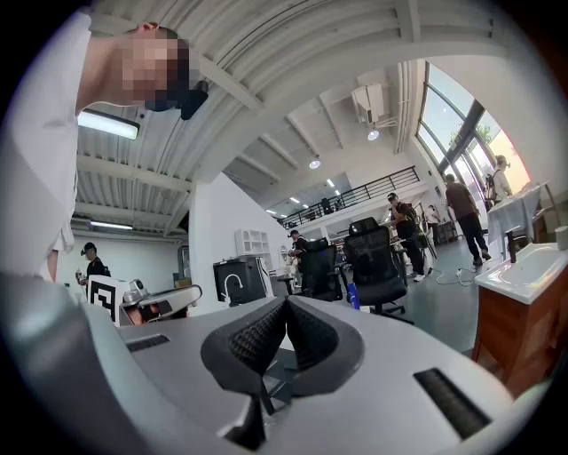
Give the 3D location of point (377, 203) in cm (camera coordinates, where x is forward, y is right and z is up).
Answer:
(500.3, 382.6, 115.3)

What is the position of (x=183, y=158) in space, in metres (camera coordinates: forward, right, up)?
(1.665, -1.662, 1.157)

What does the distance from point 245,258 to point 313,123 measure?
597.6 cm

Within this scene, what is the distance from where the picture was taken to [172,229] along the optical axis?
331.9 cm

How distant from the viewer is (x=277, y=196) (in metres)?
8.096

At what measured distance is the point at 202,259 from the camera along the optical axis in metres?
1.675

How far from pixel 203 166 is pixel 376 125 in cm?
608.2

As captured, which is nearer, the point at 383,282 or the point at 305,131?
the point at 383,282

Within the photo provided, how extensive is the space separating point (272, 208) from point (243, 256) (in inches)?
288.23

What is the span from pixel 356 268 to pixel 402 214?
1559mm

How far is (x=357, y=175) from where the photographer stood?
5.777m

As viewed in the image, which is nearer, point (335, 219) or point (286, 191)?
point (335, 219)

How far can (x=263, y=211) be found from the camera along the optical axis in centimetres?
444.2

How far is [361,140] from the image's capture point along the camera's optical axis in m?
5.513

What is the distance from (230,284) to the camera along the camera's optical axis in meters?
1.586

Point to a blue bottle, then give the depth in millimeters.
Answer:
(354,296), 649 millimeters

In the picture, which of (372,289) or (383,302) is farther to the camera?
(372,289)

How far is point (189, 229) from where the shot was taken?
6.000 feet
